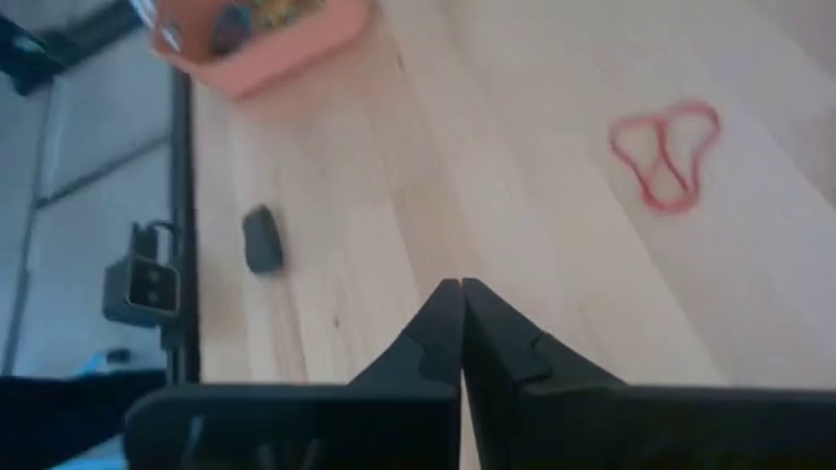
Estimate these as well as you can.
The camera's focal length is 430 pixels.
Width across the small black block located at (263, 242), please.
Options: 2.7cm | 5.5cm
2.7cm
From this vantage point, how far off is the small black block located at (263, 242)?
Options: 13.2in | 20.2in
13.2in
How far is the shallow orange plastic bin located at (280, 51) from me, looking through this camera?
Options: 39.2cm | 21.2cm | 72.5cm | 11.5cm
39.2cm
